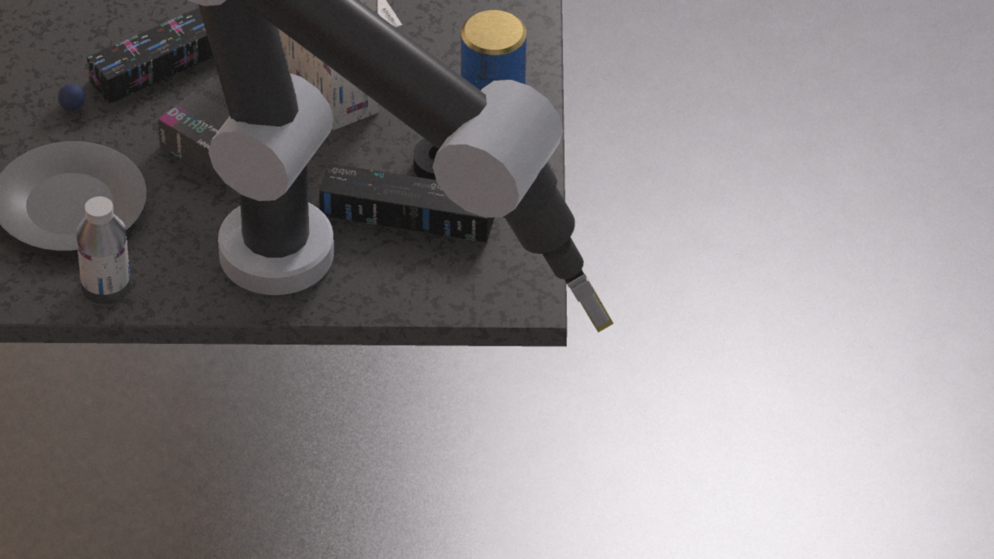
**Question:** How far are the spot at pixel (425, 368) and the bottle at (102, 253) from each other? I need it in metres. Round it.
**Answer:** 1.1

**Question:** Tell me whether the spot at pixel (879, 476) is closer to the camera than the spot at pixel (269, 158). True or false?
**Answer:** false

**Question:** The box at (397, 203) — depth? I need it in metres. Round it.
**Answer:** 4.4

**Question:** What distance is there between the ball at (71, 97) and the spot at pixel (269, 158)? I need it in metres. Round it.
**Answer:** 0.4

